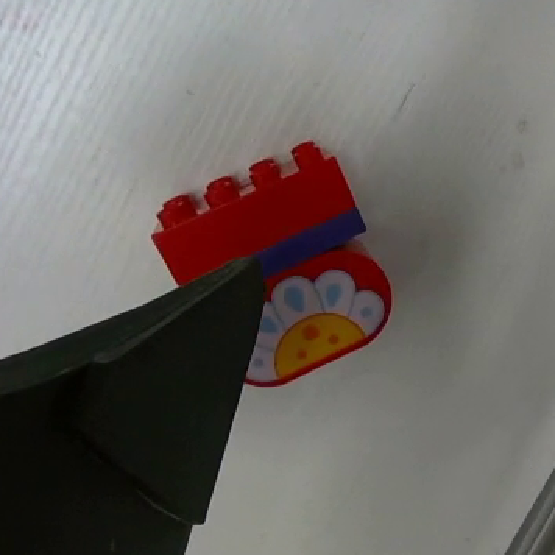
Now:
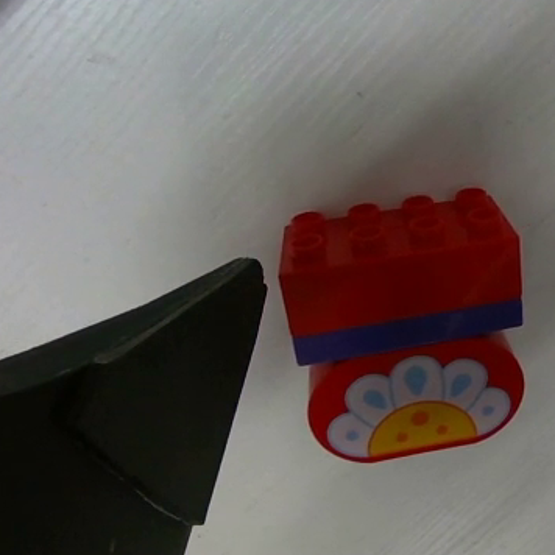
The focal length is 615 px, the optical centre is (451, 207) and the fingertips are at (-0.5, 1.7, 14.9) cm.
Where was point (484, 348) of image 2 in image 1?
[343, 257]
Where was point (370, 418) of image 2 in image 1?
[268, 343]
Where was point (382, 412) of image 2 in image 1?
[276, 335]
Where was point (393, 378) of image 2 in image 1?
[275, 302]
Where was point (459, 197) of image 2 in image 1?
[293, 149]
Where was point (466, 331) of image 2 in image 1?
[323, 245]
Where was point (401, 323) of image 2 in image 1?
[266, 253]
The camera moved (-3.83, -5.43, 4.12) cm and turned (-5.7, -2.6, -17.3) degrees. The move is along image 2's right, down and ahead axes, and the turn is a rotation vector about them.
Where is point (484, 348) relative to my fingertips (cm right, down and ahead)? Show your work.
Same point in image 1: (343, 257)
Lens distortion: small
Without the rotation = (343, 257) rotated by (5.7, 2.6, 17.3) degrees = (370, 167)
Parallax in y = 167 − 348 = -181 px
Pixels from centre = 167 − 207 = -40 px
Depth = (focal length × move down − pixels from centre × move ahead) ÷ parallax = (615 × (-5.43) − (-40) × 4.12) ÷ (-181) = (-3339.45 − (-164.8)) ÷ (-181) = -3174.65 ÷ (-181) = 17.5 cm
Right of the camera = (x − centre x) × depth ÷ focal length = (484 − 451) × 17.5 ÷ 615 = 0.9 cm
Down from the camera = (y − centre y) × depth ÷ focal length = (348 − 207) × 17.5 ÷ 615 = 4.0 cm
From the fingertips = (right, down, depth) − fingertips = (0.9, 4.0, 17.5) − (-0.5, 1.7, 14.9) = (1.4, 2.3, 2.6) cm
Between the fingers? no
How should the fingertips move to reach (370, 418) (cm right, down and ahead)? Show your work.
Same point in image 1: (268, 343)
Lens distortion: small
Without the rotation = (268, 343) rotated by (5.7, 2.6, 17.3) degrees = (278, 225)
Parallax in y = 225 − 418 = -193 px
Pixels from centre = 225 − 207 = 18 px
Depth = (focal length × move down − pixels from centre × move ahead) ÷ parallax = (615 × (-5.43) − 18 × 4.12) ÷ (-193) = (-3339.45 − 74.16) ÷ (-193) = -3413.61 ÷ (-193) = 17.7 cm
Right of the camera = (x − centre x) × depth ÷ focal length = (370 − 451) × 17.7 ÷ 615 = -2.3 cm
Down from the camera = (y − centre y) × depth ÷ focal length = (418 − 207) × 17.7 ÷ 615 = 6.1 cm
From the fingertips = (right, down, depth) − fingertips = (-2.3, 6.1, 17.7) − (-0.5, 1.7, 14.9) = (-1.8, 4.4, 2.8) cm
Between the fingers? no
